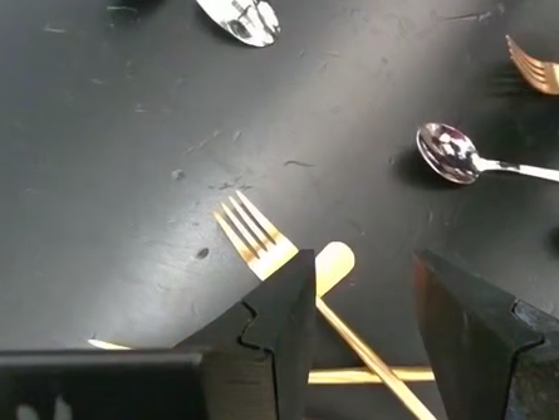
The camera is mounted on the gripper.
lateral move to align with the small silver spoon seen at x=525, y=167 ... right by 117 millimeters
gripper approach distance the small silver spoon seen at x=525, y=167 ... 157 millimeters
